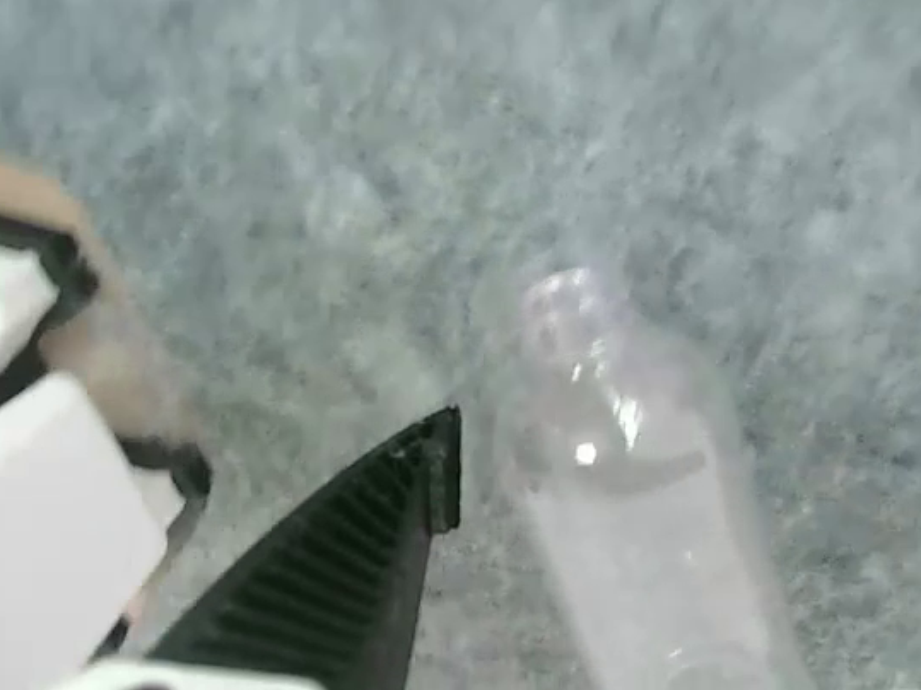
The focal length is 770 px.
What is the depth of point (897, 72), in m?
0.129
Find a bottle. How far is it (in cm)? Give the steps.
Location: (624, 470)
Opposite edges: (534, 538), (751, 477)
Size in the image = sqrt((751 - 534)^2 + (538 - 477)^2) = 225 px
Physical size: about 5.1 cm
Distance = focal length * physical size / size in the image = 770 * 5.1 / 225 = 17.5 cm
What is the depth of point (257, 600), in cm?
8.8
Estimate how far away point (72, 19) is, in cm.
13.8
